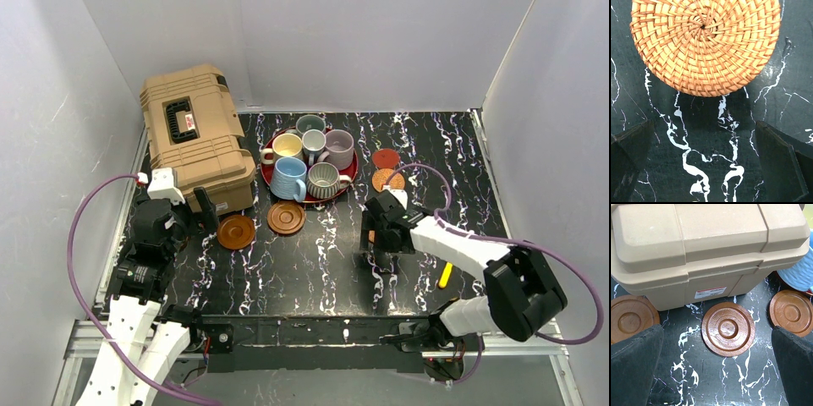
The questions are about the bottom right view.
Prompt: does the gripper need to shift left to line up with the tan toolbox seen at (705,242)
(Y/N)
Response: Y

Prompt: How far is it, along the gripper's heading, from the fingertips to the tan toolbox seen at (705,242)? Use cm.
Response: approx. 7.8 cm

